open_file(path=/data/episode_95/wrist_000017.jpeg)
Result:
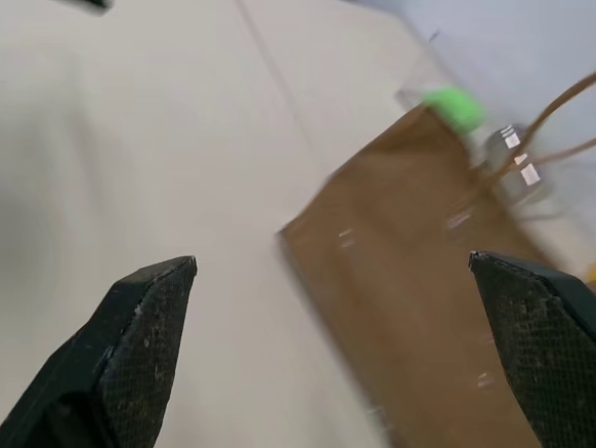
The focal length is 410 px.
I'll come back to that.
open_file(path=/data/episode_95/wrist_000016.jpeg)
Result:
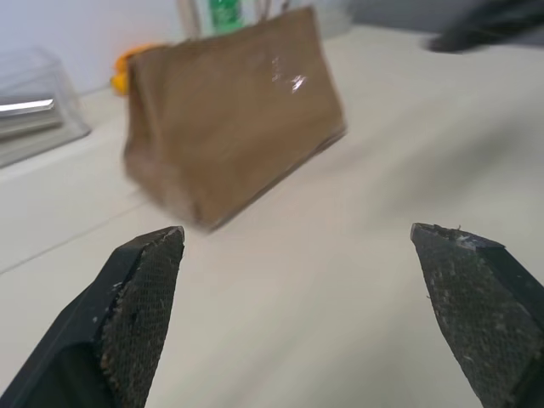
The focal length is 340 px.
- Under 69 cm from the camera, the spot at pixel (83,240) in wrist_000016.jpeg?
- yes
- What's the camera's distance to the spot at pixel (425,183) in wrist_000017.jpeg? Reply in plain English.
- The z-distance from the camera to the spot at pixel (425,183) in wrist_000017.jpeg is 23.7 cm.
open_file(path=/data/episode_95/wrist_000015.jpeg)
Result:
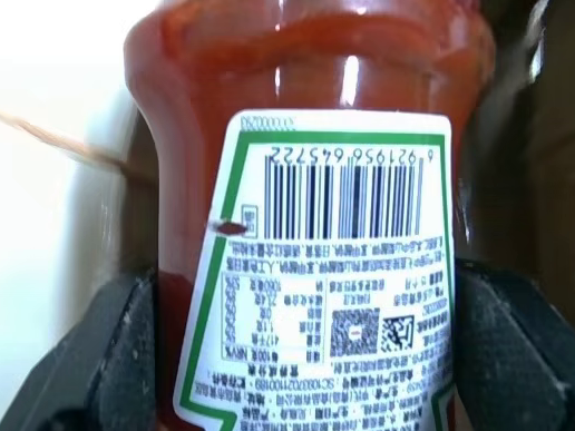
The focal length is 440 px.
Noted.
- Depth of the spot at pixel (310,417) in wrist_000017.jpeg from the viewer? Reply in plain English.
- The z-distance from the camera to the spot at pixel (310,417) in wrist_000017.jpeg is 22.7 cm.
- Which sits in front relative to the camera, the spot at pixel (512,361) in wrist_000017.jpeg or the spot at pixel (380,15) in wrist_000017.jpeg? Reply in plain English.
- Looking at the spot at pixel (512,361) in wrist_000017.jpeg and the spot at pixel (380,15) in wrist_000017.jpeg, the camera sits closer to the spot at pixel (512,361) in wrist_000017.jpeg.
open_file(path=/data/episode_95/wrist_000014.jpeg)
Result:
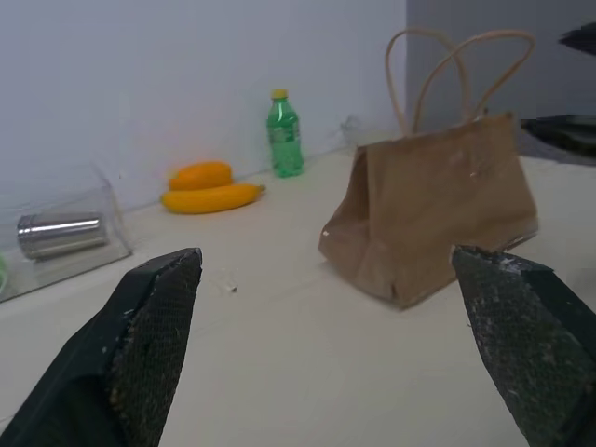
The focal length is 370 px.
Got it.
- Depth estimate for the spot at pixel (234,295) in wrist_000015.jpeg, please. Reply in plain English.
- The camera is separated from the spot at pixel (234,295) in wrist_000015.jpeg by 6.7 cm.
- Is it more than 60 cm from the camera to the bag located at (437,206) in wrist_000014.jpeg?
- no
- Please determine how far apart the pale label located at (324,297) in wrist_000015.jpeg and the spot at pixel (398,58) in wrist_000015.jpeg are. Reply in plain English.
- The direct distance between the pale label located at (324,297) in wrist_000015.jpeg and the spot at pixel (398,58) in wrist_000015.jpeg works out to 3.8 cm.
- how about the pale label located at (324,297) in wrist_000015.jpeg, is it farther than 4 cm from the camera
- yes
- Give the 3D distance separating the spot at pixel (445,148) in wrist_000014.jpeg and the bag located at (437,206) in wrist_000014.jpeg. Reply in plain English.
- The Euclidean distance from the spot at pixel (445,148) in wrist_000014.jpeg to the bag located at (437,206) in wrist_000014.jpeg measures 5.5 cm.
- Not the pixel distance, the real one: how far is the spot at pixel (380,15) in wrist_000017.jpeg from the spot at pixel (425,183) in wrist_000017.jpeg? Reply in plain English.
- The direct distance between the spot at pixel (380,15) in wrist_000017.jpeg and the spot at pixel (425,183) in wrist_000017.jpeg works out to 70.1 cm.
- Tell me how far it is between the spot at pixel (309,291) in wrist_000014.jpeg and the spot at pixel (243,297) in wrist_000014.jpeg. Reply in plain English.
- As the crow flies, the spot at pixel (309,291) in wrist_000014.jpeg to the spot at pixel (243,297) in wrist_000014.jpeg is 6.6 cm.
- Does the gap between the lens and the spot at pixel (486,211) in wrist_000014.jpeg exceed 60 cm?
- no
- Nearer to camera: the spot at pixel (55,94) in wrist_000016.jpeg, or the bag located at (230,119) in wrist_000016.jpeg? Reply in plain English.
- Out of the spot at pixel (55,94) in wrist_000016.jpeg and the bag located at (230,119) in wrist_000016.jpeg, closest to the camera is the bag located at (230,119) in wrist_000016.jpeg.
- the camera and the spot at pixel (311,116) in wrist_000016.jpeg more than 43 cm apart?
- no
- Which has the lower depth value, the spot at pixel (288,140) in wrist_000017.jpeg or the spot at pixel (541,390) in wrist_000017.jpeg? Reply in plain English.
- When the spot at pixel (288,140) in wrist_000017.jpeg and the spot at pixel (541,390) in wrist_000017.jpeg are compared by distance to the camera, the closer is the spot at pixel (541,390) in wrist_000017.jpeg.
